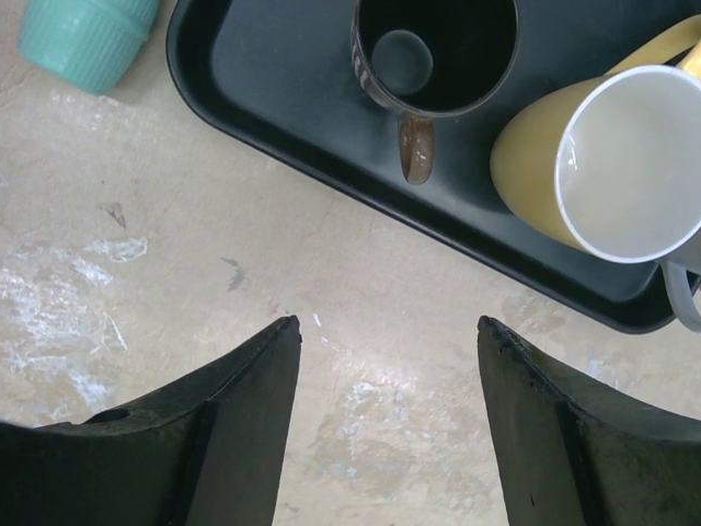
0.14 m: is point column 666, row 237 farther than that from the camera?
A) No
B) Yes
B
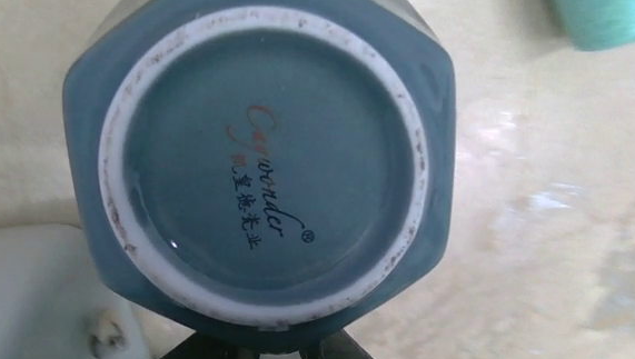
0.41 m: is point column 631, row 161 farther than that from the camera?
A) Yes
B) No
B
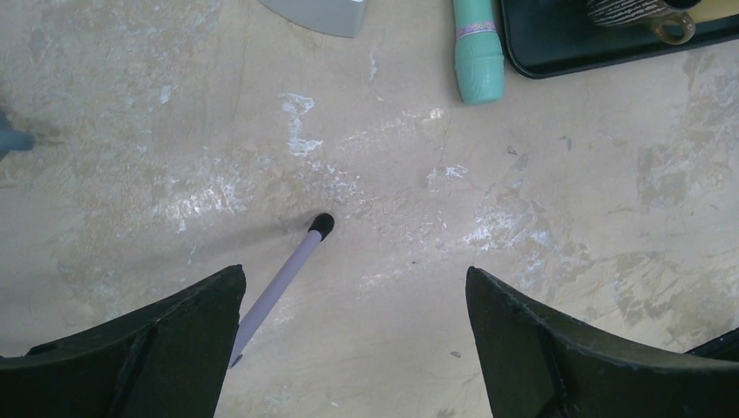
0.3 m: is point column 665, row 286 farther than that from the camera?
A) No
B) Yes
B
